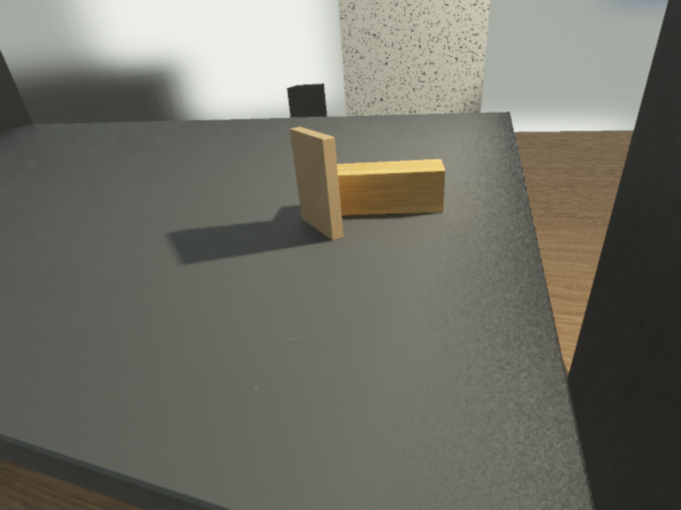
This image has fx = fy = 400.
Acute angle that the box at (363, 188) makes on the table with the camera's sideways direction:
7°
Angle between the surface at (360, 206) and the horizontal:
90°
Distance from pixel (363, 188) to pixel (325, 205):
3 inches
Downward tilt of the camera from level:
29°
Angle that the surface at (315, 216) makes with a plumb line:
0°
